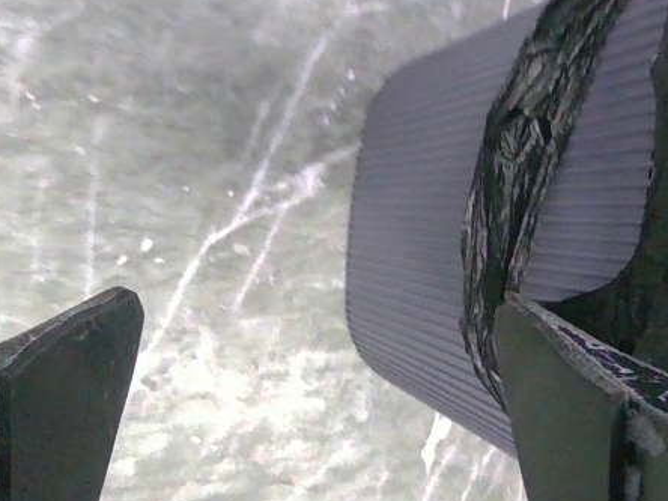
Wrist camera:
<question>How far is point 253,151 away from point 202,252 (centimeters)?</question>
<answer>about 5.8 centimeters</answer>
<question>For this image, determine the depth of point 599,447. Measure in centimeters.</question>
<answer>about 8.9 centimeters</answer>
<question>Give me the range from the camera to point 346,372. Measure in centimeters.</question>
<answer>about 37.2 centimeters</answer>
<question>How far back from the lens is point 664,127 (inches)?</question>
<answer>about 6.3 inches</answer>
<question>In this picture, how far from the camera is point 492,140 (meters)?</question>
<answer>about 0.206 meters</answer>
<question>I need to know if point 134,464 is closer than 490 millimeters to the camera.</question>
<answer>yes</answer>
